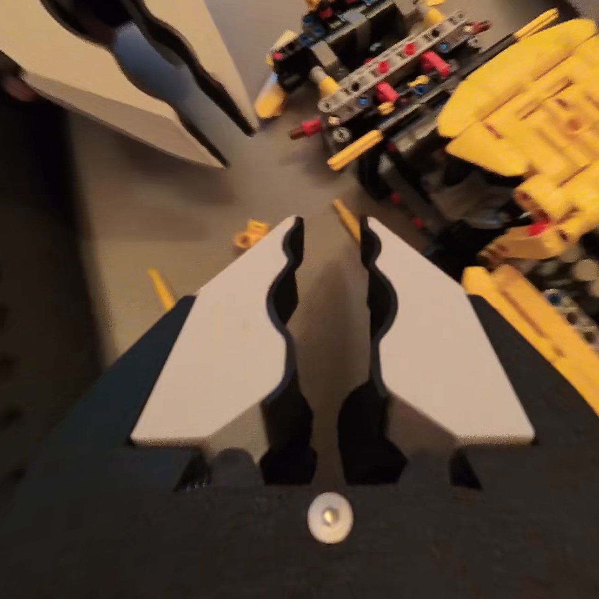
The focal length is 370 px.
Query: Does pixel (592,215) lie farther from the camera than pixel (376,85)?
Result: no
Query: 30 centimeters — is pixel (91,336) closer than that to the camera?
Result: yes
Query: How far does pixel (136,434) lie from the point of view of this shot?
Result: 7.0 centimeters
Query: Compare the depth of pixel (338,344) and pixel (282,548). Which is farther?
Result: pixel (338,344)
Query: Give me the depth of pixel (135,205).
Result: 19.2 centimeters
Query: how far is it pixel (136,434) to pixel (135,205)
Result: 15.1 centimeters
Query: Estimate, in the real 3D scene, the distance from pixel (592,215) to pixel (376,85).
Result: 10.7 centimeters
